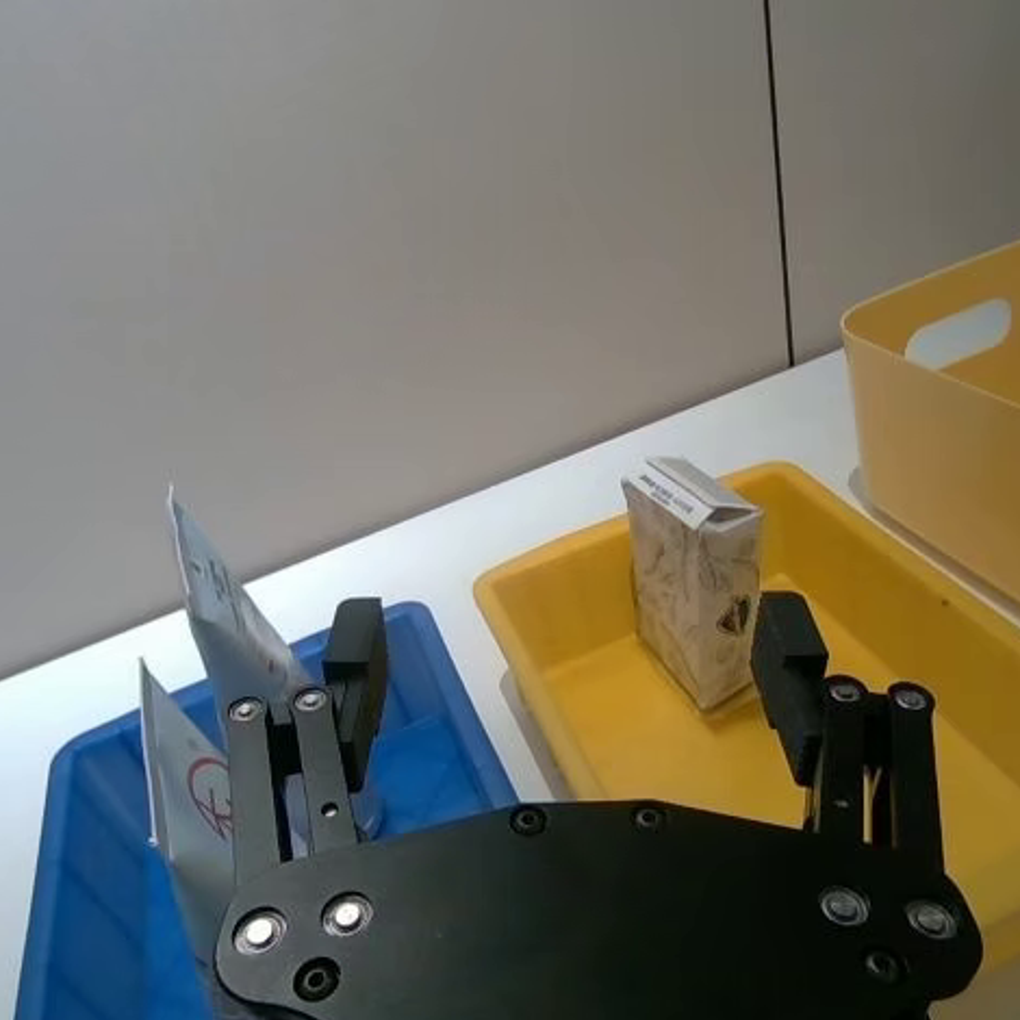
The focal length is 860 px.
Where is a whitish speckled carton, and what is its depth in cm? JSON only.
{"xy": [697, 576], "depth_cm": 38.3}
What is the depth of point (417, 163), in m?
0.51
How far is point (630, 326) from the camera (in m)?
0.64
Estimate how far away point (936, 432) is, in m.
0.44
